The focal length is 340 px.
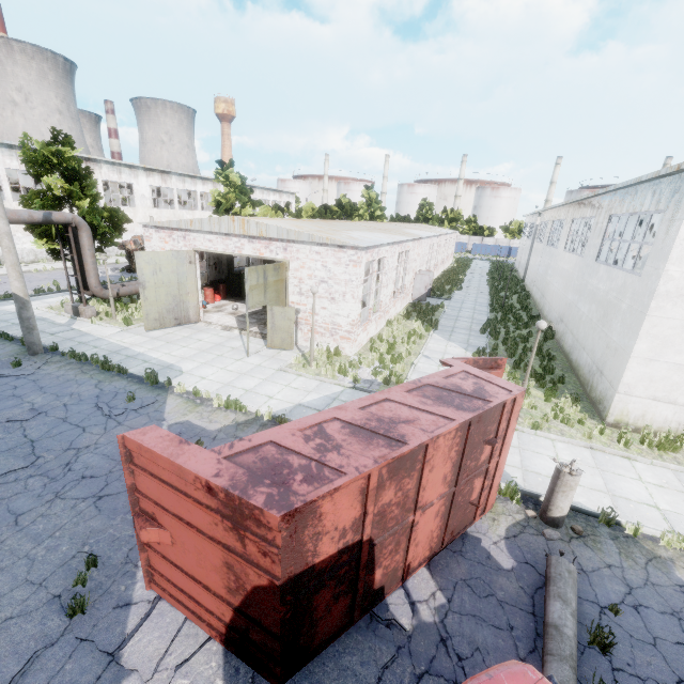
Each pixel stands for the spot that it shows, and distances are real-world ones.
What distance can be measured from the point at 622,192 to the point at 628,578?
1482 cm

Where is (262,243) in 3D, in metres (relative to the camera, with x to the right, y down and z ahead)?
(-3.74, -4.64, 16.05)

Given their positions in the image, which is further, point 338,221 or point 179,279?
point 338,221

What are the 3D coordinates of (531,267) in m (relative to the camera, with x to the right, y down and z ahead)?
(20.14, -7.89, 36.31)

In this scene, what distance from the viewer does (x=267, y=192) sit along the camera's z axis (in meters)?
62.5

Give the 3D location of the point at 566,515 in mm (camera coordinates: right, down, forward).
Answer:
(5206, 4019, 7914)

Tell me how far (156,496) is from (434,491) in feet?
14.1

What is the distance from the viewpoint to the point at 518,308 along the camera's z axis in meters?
26.9

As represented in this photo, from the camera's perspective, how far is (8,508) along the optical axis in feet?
23.3

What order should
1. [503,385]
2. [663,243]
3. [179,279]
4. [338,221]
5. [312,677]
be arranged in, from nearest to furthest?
[312,677] < [503,385] < [663,243] < [179,279] < [338,221]

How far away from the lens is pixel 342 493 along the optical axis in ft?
13.8

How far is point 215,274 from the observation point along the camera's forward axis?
24.0m

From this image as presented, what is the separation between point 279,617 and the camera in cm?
417

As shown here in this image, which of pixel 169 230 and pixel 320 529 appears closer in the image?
pixel 320 529

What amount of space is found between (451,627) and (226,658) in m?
3.51

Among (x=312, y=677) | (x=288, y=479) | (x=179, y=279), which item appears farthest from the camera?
(x=179, y=279)

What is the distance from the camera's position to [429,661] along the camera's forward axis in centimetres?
512

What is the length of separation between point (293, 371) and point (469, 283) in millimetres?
30116

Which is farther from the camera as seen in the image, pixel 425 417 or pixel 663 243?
pixel 663 243

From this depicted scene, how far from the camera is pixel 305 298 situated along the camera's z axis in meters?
16.1

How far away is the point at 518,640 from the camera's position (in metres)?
5.45

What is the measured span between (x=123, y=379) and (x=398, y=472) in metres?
11.6

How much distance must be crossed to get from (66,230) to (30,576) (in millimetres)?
18038
